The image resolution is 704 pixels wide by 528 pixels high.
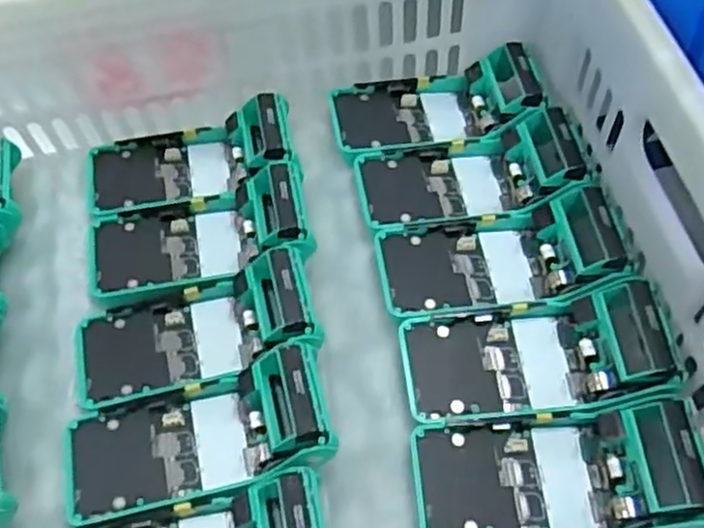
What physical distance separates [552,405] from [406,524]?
123 millimetres

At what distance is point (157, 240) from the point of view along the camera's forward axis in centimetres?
55.0

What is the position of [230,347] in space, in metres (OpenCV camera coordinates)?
(-0.089, 0.061, 0.509)

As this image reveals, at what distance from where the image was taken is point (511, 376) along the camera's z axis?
470 millimetres

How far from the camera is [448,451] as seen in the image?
17.09 inches

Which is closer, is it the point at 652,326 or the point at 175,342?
the point at 652,326

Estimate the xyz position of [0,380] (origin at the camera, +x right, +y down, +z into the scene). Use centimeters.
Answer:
(-26.3, 8.7, 51.9)

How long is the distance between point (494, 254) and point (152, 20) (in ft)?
1.003

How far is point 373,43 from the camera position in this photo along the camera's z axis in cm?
55.6

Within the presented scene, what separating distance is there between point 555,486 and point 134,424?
278mm

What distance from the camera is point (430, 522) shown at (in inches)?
16.13

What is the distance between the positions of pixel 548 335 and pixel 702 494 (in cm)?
13.8

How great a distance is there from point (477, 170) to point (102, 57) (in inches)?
11.93

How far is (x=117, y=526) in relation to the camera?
0.428 meters

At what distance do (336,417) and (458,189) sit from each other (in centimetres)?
20.5

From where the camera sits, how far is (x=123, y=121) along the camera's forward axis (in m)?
0.572

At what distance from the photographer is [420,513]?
0.413 meters

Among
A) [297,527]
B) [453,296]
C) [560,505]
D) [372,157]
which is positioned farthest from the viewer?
[372,157]

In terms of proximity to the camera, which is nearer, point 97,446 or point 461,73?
point 97,446

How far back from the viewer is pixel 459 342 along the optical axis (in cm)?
47.3

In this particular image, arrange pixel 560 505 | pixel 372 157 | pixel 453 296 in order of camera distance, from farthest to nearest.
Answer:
pixel 372 157
pixel 453 296
pixel 560 505

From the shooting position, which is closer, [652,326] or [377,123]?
[652,326]

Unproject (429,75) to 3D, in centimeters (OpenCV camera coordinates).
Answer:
(6.7, -16.2, 59.7)
